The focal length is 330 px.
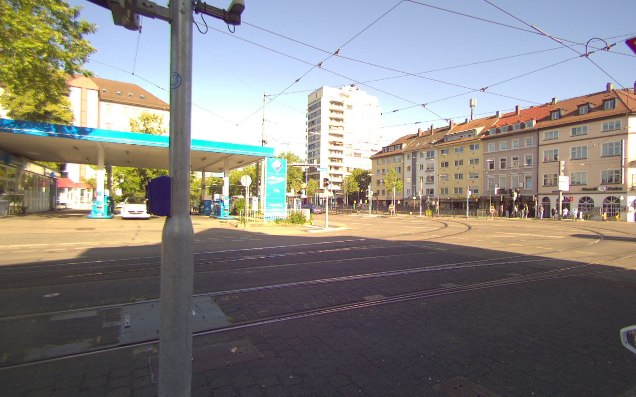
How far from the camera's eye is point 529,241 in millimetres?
11987

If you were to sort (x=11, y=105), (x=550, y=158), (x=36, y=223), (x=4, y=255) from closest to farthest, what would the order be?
(x=4, y=255) → (x=36, y=223) → (x=11, y=105) → (x=550, y=158)

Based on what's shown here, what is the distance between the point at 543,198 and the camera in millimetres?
55468

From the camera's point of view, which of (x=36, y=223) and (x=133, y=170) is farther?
(x=133, y=170)

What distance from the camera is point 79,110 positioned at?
47997 millimetres

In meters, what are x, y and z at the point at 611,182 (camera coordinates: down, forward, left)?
(-2.52, 46.25, -41.24)

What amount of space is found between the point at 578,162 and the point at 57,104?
7550 cm

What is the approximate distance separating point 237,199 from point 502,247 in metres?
29.2

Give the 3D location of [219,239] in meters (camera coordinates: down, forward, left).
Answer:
(1.37, 12.07, 3.74)

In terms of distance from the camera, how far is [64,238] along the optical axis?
12063 millimetres

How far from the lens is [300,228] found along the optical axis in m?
17.4

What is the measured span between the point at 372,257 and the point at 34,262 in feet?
23.9

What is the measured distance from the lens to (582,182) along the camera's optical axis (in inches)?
1936

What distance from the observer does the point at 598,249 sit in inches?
400

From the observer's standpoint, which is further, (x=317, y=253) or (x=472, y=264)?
(x=317, y=253)

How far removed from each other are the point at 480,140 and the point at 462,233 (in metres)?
56.5

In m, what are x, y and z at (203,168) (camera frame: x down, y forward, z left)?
(-3.27, 33.74, 12.12)

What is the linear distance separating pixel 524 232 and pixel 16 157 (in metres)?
33.1

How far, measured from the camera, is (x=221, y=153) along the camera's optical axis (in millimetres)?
24346

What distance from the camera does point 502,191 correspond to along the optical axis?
59.4 meters

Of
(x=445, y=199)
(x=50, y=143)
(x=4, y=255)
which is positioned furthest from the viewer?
(x=445, y=199)

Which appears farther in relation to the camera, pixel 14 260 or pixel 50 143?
pixel 50 143

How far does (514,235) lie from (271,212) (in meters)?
12.7
